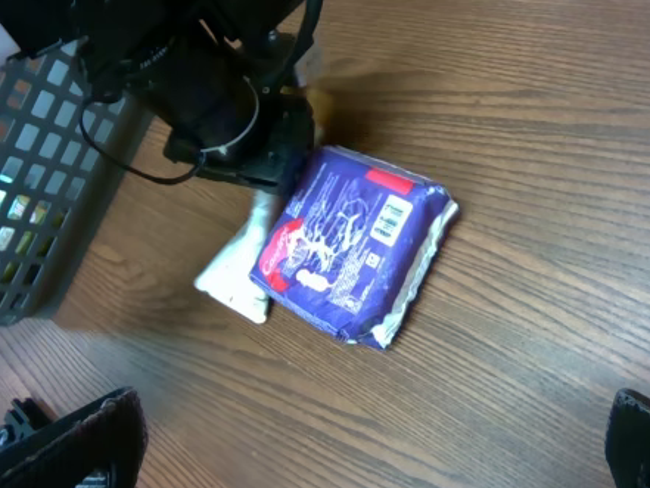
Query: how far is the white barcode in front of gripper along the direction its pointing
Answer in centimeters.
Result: 24.0
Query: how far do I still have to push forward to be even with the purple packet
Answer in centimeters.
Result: 24.5
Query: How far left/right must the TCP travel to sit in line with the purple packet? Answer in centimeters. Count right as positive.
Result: -1.2
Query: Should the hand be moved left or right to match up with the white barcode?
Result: right
